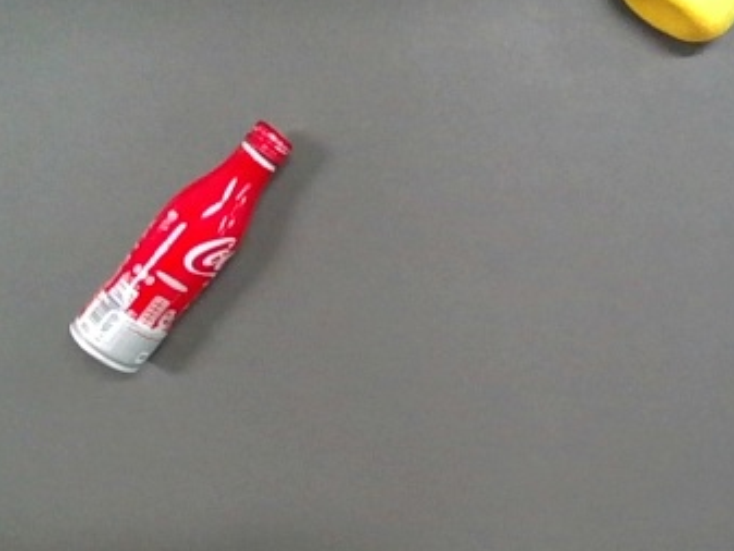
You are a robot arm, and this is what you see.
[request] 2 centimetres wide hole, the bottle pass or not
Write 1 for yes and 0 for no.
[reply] 0
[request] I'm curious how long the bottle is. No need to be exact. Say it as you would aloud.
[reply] nineteen centimetres
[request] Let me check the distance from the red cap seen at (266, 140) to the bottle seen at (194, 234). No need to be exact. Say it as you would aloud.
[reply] eight centimetres
